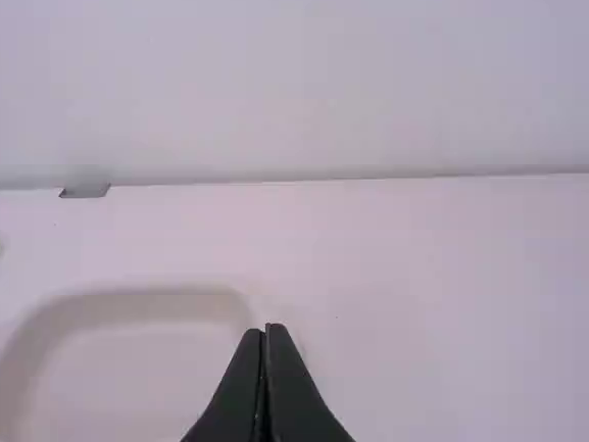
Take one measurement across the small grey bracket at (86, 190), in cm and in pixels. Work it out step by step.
Real size ~ 6.9 cm
Opposite edges: (60, 192), (107, 190)
Size in the image = sqrt((107 - 60)**2 + (192 - 190)**2) = 47 px
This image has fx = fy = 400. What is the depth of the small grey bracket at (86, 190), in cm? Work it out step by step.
Distance from the camera = focal length * real size / size in the image = 400 * 6.9 / 47 = 58.7 cm
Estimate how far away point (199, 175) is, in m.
0.600
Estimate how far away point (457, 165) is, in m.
0.603
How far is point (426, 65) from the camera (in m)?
0.529
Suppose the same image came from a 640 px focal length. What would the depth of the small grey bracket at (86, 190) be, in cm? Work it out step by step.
Distance from the camera = focal length * real size / size in the image = 640 * 6.9 / 47 = 94.0 cm
